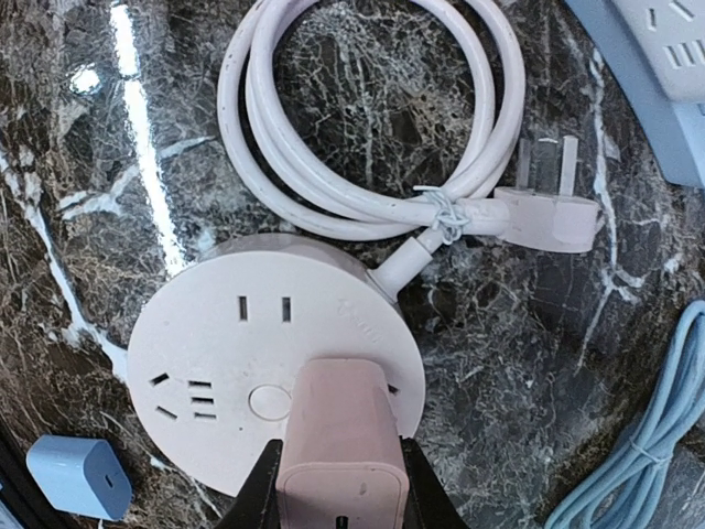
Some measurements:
**What's the distance to the point at (281, 295) from the camera position?
A. 6.2 cm
B. 30.1 cm
C. 10.5 cm
D. 17.7 cm**
C

**For the point at (507, 345) and the point at (492, 176), whose distance to the camera is larger?
A. the point at (492, 176)
B. the point at (507, 345)**
B

**Estimate depth: the point at (539, 33).
A. 5.8 cm
B. 11.5 cm**
B

**How far is the point at (539, 33) away from the point at (391, 272)?
A. 27.6 cm
B. 17.5 cm
C. 7.1 cm
D. 11.1 cm**
D

**What's the distance from my viewpoint to the point at (391, 272)?
A. 20.9 cm
B. 11.9 cm**
B

**Tell me the distance between the camera and the point at (188, 185).
A. 12.4 cm
B. 7.7 cm**
A

